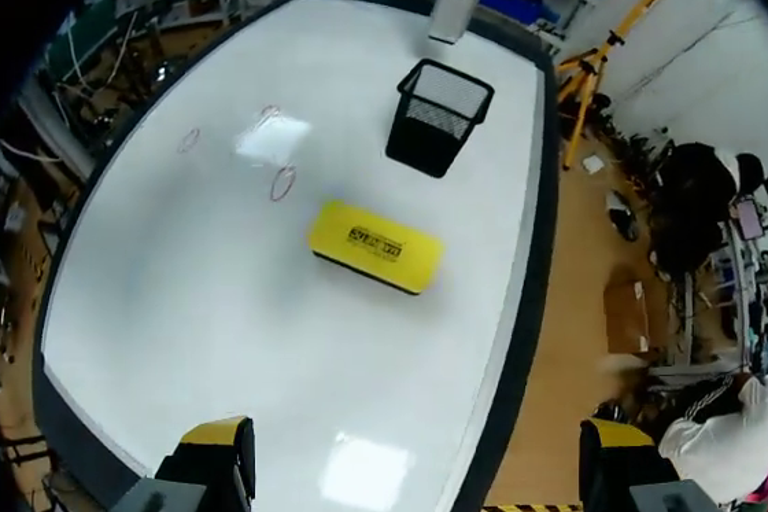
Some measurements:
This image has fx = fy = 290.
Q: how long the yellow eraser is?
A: 0.113 metres
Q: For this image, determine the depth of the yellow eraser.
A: 0.239 metres
